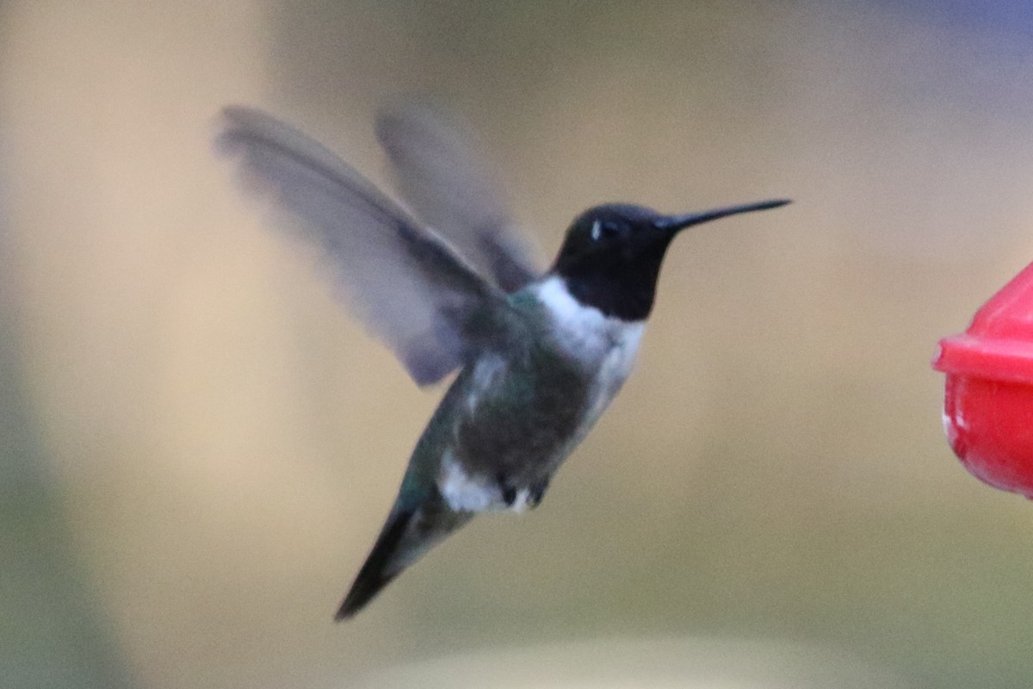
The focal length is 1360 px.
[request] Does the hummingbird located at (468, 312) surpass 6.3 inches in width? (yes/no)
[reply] no
